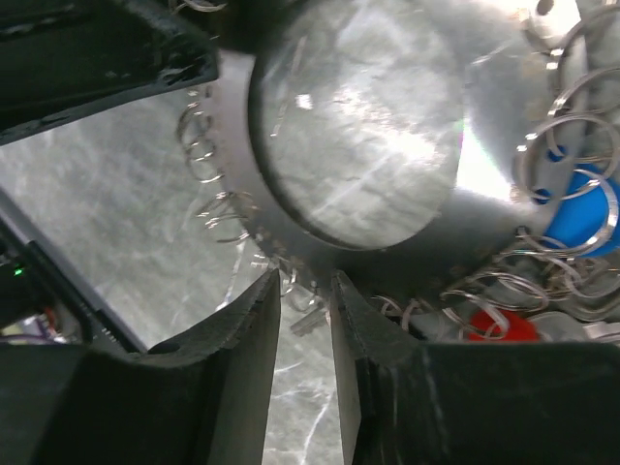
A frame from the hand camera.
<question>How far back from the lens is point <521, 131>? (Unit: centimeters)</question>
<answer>About 10.4 centimeters from the camera.</answer>
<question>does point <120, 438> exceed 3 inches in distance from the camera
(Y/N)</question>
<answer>N.</answer>
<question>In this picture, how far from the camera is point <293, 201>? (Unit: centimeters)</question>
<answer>Approximately 16.3 centimeters.</answer>
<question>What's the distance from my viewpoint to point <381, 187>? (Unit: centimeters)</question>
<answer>That's 13.6 centimeters.</answer>
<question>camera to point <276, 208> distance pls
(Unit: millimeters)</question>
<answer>167 millimeters or so.</answer>
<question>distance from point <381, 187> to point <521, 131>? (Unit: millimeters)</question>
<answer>I get 48 millimeters.</answer>
